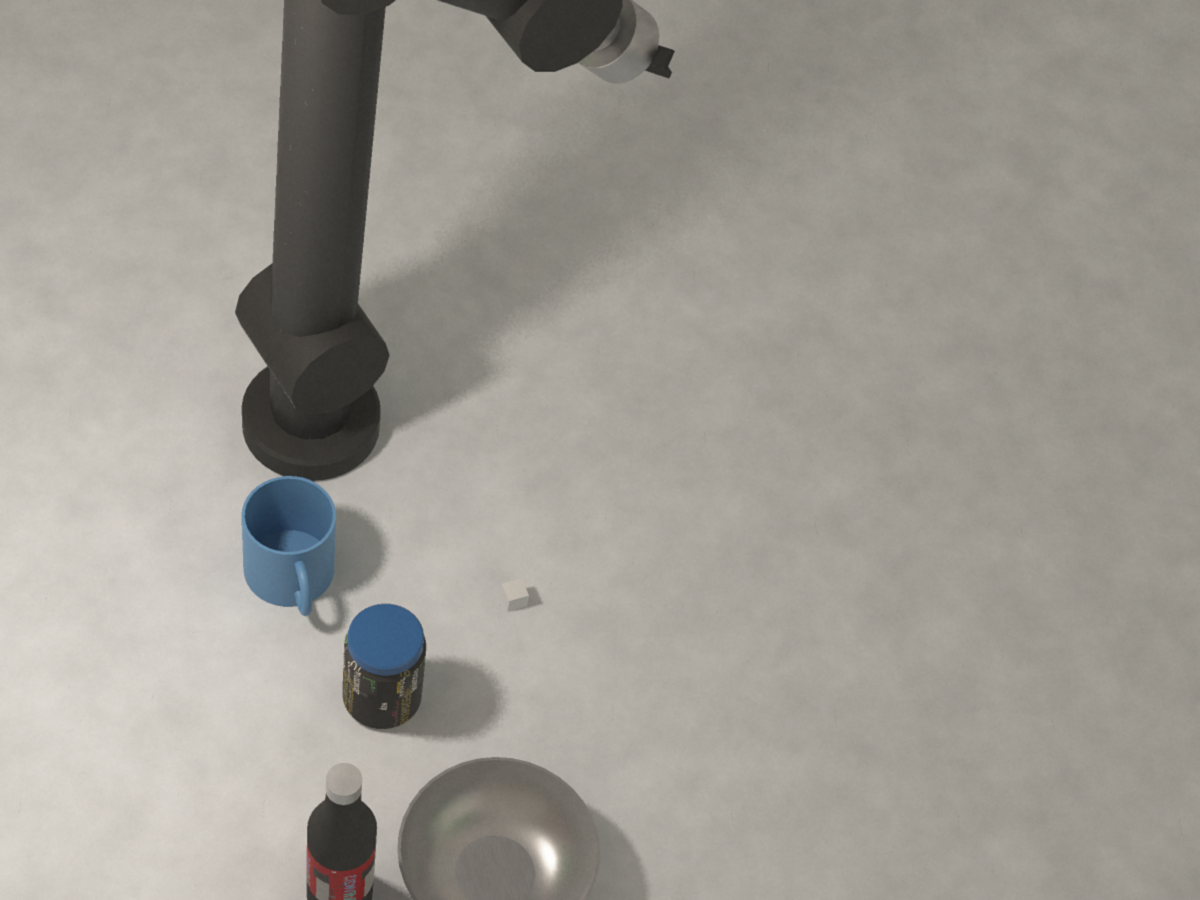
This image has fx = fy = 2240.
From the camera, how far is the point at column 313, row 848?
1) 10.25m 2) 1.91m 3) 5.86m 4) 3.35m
2) 1.91m
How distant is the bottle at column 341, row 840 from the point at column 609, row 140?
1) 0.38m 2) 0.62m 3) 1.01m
3) 1.01m
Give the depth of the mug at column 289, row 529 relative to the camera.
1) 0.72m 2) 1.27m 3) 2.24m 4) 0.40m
3) 2.24m
